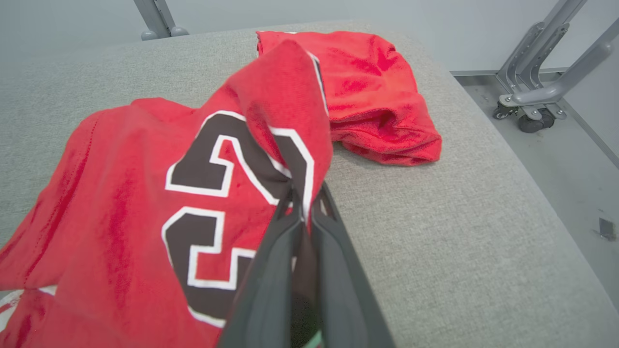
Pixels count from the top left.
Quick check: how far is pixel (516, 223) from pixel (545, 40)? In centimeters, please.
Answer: 83.1 cm.
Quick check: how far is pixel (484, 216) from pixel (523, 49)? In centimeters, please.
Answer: 84.8 cm.
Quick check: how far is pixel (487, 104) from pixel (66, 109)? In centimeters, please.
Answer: 96.2 cm.
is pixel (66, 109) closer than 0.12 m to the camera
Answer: Nope.
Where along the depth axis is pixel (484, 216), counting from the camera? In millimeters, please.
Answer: 179 mm.
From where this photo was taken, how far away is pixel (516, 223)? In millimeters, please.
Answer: 175 mm.
